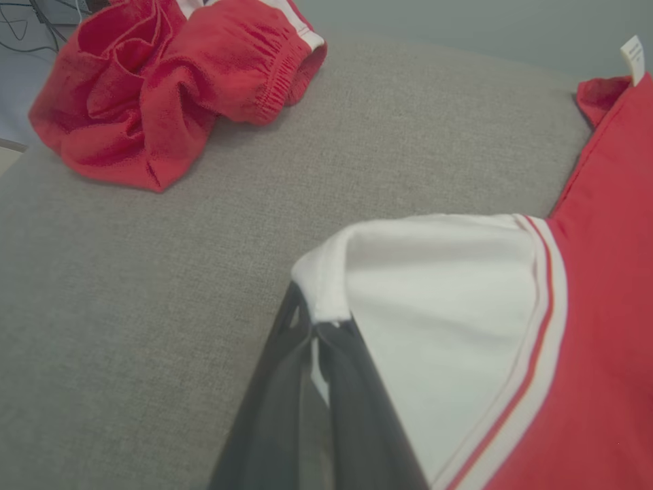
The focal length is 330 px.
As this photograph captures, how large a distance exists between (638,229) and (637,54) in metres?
0.149

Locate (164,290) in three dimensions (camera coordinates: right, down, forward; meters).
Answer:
(-0.078, 0.022, 0.158)

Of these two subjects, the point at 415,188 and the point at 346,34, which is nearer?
the point at 415,188

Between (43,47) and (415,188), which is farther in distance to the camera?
(43,47)

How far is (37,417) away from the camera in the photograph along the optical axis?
128 millimetres

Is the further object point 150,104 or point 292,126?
point 292,126

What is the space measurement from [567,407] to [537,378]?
0.056ft

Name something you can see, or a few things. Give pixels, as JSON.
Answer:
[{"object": "white sleeve", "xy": [430, 285]}]

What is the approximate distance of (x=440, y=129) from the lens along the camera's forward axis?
239 millimetres

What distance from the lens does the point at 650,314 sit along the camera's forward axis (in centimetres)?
15.6

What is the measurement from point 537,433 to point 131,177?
0.761ft

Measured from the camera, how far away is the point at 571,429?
12.8 cm

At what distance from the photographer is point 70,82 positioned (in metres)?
0.172

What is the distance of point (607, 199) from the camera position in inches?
7.85

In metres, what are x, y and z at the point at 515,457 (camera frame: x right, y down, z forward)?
(0.071, 0.080, 0.120)

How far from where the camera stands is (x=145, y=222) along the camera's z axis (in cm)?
17.9

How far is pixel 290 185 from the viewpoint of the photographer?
0.651ft

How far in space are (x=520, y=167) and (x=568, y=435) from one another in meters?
0.160
